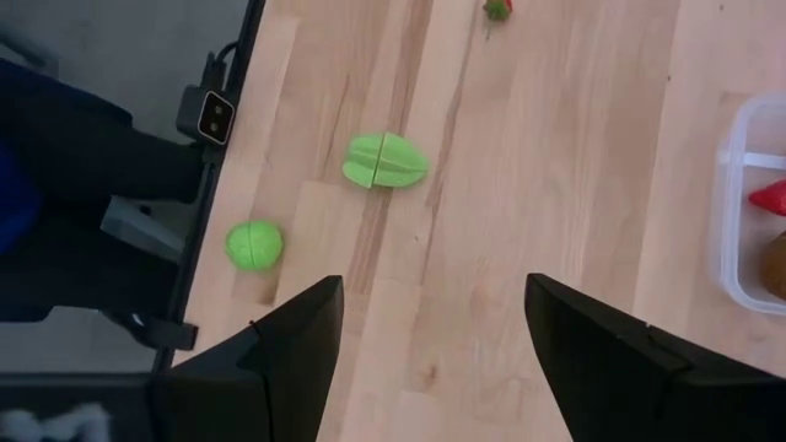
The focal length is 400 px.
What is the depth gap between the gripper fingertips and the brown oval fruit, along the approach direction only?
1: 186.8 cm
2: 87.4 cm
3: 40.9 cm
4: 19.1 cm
4
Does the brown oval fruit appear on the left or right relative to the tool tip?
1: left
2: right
2
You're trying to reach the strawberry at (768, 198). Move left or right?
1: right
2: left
1
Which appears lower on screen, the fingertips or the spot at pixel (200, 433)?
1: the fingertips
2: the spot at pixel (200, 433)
2
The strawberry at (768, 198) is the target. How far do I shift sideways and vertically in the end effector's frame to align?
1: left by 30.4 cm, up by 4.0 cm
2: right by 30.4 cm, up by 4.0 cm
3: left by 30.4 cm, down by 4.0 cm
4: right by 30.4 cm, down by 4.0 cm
4
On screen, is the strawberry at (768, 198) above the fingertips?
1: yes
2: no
1
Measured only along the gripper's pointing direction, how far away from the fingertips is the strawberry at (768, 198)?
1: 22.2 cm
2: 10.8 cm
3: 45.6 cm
1
